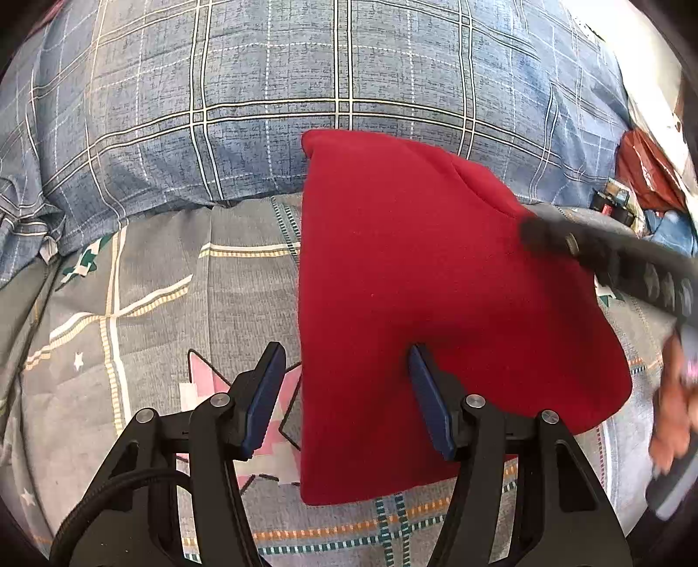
| depth reading for the spot at pixel (343, 82) (mm) | 222 |
| the big blue plaid pillow at (269, 100) range from camera (mm) | 216 |
| red cloth (x, y) | (413, 278) |
